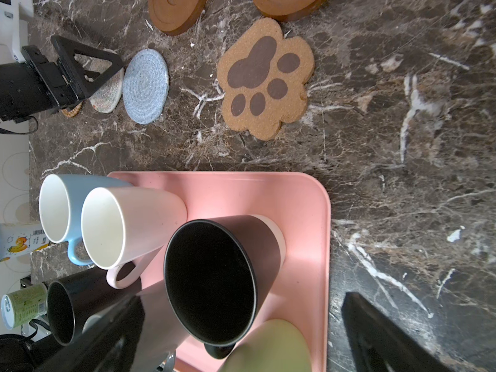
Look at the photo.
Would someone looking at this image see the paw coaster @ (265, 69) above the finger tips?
yes
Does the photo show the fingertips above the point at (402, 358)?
yes
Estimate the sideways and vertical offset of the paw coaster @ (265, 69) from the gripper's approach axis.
2.8 centimeters right, then 9.1 centimeters up
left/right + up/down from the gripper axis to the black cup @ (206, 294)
3.3 centimeters left, then 9.1 centimeters down
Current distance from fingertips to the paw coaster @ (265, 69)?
about 22.6 centimeters
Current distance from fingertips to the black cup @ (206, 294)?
about 12.3 centimeters
